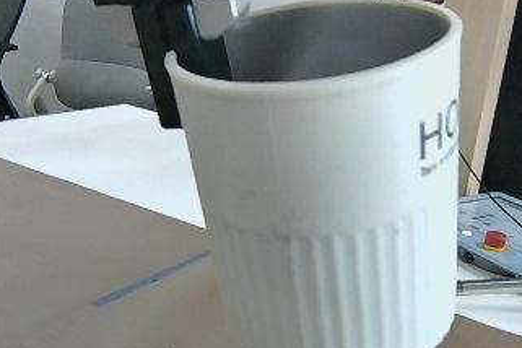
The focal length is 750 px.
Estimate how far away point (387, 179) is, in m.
0.241
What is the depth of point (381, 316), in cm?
26.2
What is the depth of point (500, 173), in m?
1.547
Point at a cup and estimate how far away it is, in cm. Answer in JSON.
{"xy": [326, 145], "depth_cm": 23.2}
